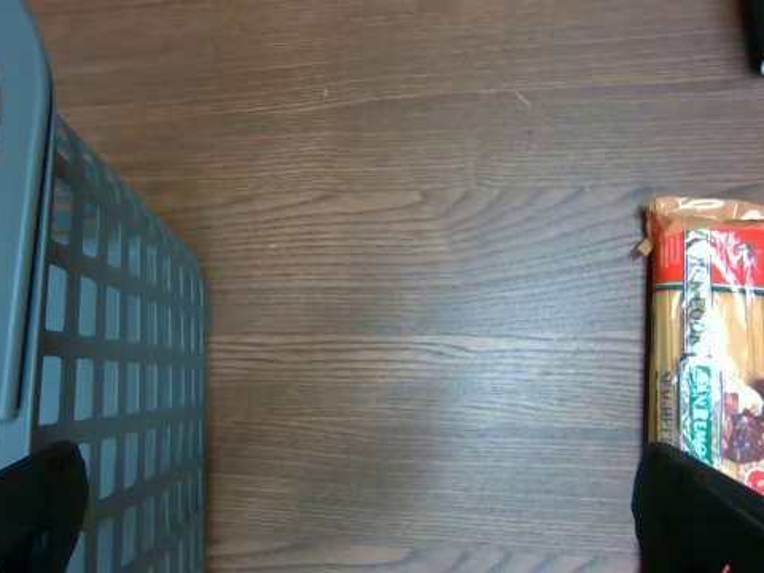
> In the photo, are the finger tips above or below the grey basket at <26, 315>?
below
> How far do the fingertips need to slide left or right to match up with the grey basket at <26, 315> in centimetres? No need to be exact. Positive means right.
-10
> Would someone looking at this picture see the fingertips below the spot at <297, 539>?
no
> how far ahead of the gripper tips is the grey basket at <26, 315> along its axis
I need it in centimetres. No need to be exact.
7
